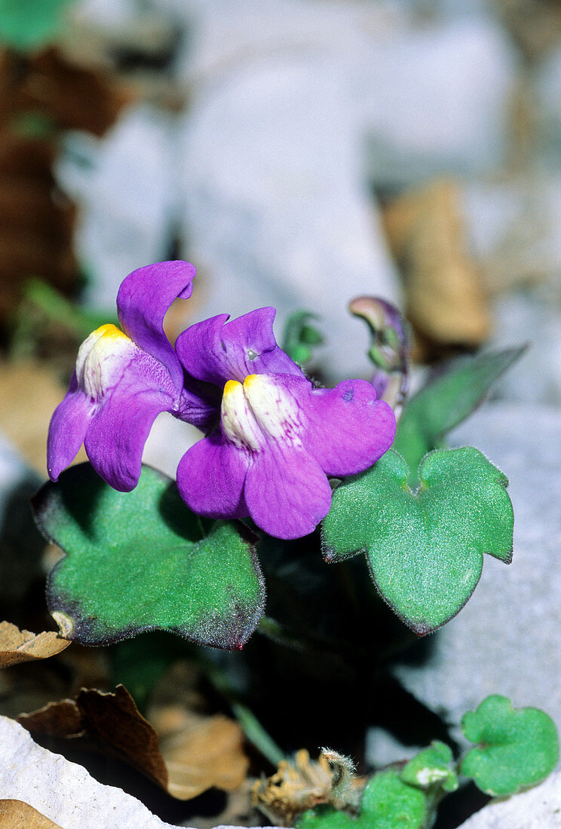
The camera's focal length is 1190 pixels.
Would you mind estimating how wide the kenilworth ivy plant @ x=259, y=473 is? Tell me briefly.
I'd say 32 millimeters.

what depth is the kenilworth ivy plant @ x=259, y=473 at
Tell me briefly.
About 81 millimeters from the camera.

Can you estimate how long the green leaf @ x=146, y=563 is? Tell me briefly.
Probably 18 millimeters.

